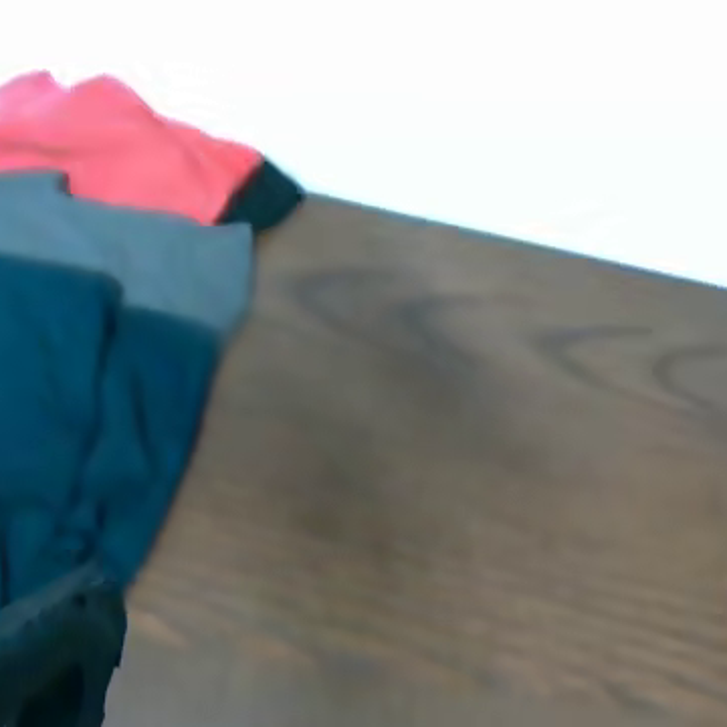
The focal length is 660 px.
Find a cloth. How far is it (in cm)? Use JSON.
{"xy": [140, 162], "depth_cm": 46.5}
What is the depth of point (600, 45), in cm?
40.9
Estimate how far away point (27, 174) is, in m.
0.44
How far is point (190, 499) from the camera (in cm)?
39.7
